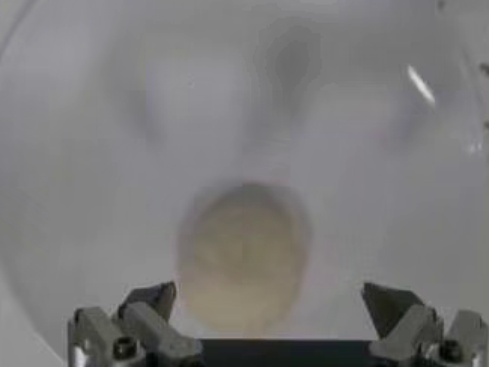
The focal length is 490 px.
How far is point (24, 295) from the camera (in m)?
0.303
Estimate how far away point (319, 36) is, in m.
0.322
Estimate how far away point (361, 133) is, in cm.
33.3
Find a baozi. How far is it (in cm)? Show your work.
Pixel: (242, 251)
Endpoints: (179, 257), (307, 257)
Apparent size = 307 - 179 = 128 px
Real size ≈ 8.5 cm
Depth = focal length × real size / apparent size = 490 × 8.5 / 128 = 32.5 cm
